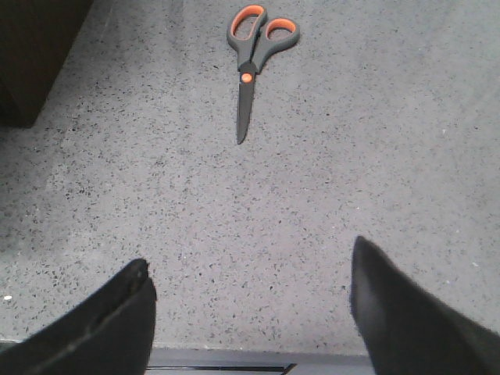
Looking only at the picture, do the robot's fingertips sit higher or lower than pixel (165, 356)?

higher

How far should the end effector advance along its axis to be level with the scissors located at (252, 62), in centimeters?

31.8 cm

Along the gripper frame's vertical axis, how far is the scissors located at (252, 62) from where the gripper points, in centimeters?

up by 4.3 cm

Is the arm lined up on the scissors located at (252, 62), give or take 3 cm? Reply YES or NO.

NO

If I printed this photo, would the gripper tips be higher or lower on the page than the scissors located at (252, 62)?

lower

